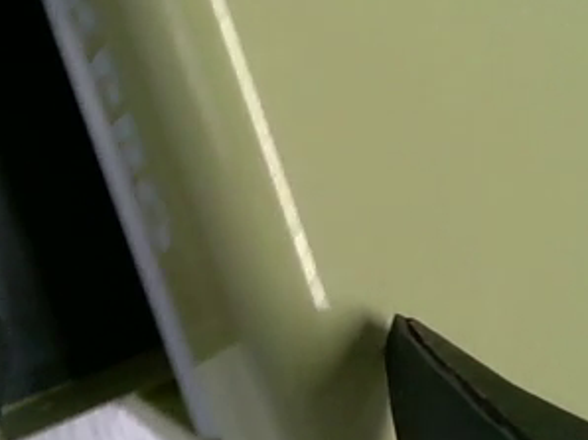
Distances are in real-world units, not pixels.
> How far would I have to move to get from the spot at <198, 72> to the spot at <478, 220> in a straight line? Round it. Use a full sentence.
A straight line from the spot at <198, 72> to the spot at <478, 220> would be 7 cm long.
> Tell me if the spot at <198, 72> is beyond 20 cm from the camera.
No.
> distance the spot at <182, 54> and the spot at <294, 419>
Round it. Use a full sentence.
The actual distance between the spot at <182, 54> and the spot at <294, 419> is close to 7 cm.
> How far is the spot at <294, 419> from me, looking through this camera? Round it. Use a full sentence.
The camera depth at the spot at <294, 419> is 15 cm.
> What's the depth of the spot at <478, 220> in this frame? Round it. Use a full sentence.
The estimated depth of the spot at <478, 220> from the camera is 16 cm.
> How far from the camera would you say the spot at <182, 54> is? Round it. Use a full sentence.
The z-distance from the camera to the spot at <182, 54> is 15 cm.
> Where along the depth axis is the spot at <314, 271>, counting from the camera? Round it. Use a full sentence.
In camera coordinates, the spot at <314, 271> has a depth of 15 cm.
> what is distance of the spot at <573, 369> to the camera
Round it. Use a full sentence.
The distance from the camera to the spot at <573, 369> comes out to 17 cm.
